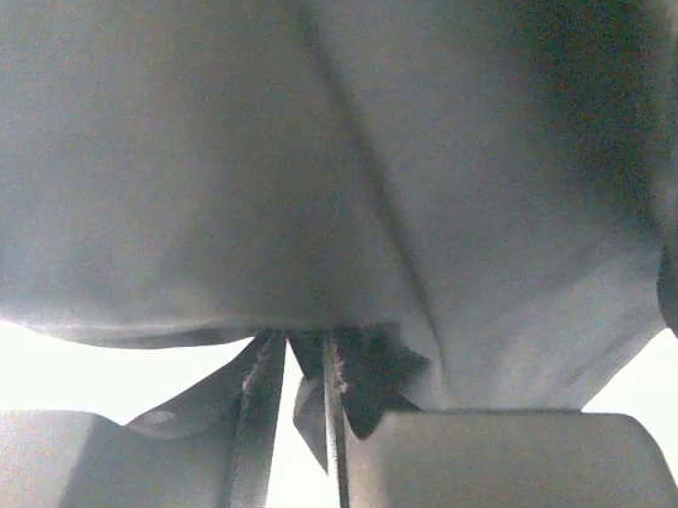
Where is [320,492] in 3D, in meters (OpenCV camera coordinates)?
(-0.007, 0.091, 0.179)

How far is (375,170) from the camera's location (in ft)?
0.44

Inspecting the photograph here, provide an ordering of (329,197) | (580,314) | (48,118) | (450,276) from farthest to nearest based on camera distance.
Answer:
(580,314), (450,276), (329,197), (48,118)

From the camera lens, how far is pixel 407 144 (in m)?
0.13

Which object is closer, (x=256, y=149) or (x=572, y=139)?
(x=256, y=149)

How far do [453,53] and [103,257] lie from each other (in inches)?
4.14

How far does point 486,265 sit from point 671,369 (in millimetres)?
160

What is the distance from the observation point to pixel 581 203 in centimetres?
15.8

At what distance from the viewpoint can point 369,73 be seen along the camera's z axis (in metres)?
0.12

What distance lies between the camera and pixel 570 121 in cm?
14.6

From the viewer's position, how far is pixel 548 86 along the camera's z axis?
0.14m

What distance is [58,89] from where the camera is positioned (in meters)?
0.11

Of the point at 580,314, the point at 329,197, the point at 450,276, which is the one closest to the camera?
the point at 329,197

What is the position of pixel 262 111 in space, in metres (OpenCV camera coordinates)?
(-0.019, -0.035, 0.119)

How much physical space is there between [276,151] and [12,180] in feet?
0.21

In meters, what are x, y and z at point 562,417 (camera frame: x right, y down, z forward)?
(0.016, 0.012, 0.035)

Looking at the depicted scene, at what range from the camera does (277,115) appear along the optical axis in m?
0.12

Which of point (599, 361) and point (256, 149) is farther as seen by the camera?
point (599, 361)

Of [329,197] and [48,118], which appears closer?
[48,118]

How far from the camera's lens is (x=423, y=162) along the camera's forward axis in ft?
0.45

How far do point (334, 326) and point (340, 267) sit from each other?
0.02 m

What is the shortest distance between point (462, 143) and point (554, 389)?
124 millimetres

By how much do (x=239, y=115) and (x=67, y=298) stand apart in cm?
6.6
